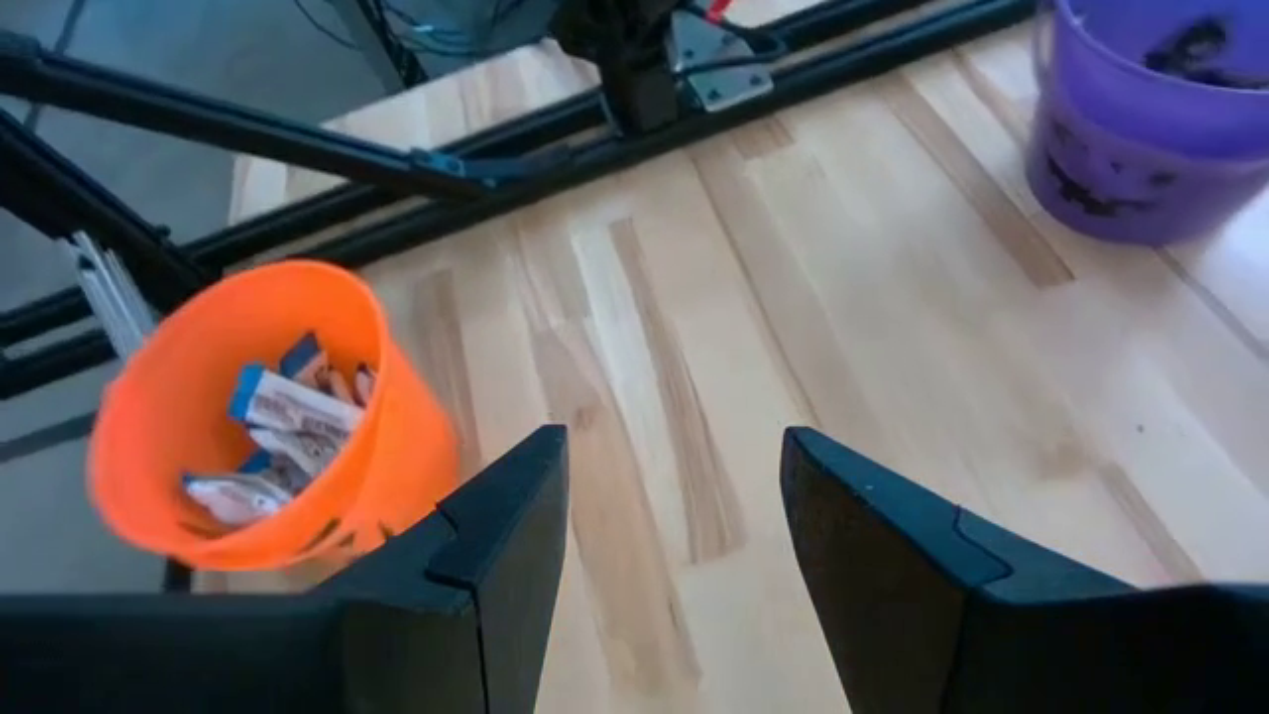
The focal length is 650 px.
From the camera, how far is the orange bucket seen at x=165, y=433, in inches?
12.7 inches

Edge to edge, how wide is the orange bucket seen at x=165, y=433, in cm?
13.9 centimetres

